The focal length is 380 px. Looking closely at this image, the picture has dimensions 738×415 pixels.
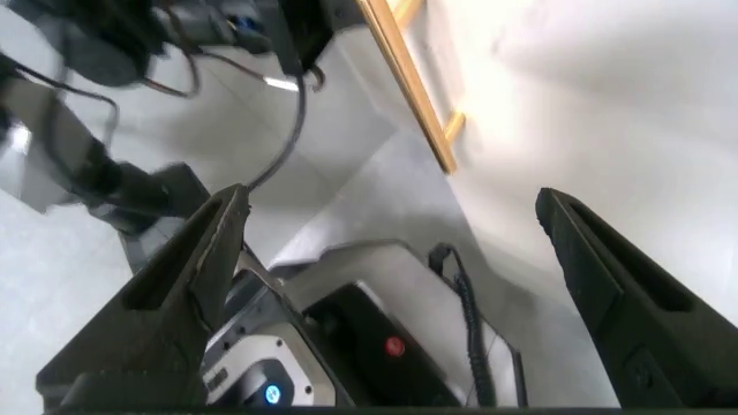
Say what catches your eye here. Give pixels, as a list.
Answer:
- gold handle (404, 63)
- white cabinet door (600, 81)
- loose black cable (300, 110)

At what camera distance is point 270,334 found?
1.653 feet

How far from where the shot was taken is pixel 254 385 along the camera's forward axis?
1.650ft

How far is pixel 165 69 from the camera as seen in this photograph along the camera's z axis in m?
0.674
